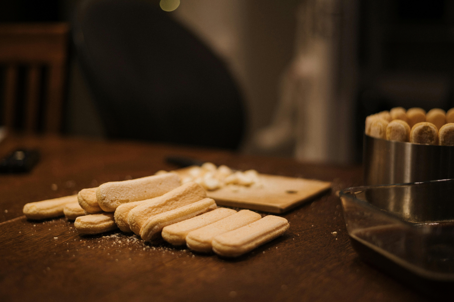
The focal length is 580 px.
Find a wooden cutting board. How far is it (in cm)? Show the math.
Position in the image: (268, 194)
Endpoints: (179, 173), (330, 187)
Apparent size = sqrt((330 - 179)^2 + (187 - 173)^2) = 152 px
Physical size ≈ 22.0 cm
Depth = focal length * physical size / apparent size = 580 * 22.0 / 152 = 83.9 cm
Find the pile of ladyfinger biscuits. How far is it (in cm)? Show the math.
Position in the image: (163, 215)
Endpoints: (25, 205), (284, 230)
Apparent size = sqrt((284 - 25)^2 + (230 - 205)^2) = 260 px
Physical size ≈ 31.0 cm
Depth = focal length * physical size / apparent size = 580 * 31.0 / 260 = 69.2 cm
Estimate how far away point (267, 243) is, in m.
0.66
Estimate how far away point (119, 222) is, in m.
0.68
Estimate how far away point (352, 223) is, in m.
0.61
